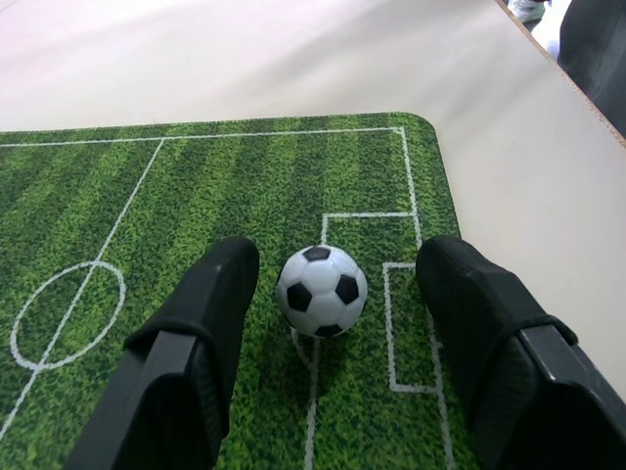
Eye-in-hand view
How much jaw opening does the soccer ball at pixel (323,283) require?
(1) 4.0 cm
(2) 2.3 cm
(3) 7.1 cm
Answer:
(2) 2.3 cm
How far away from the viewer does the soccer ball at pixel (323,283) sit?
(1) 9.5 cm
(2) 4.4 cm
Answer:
(1) 9.5 cm
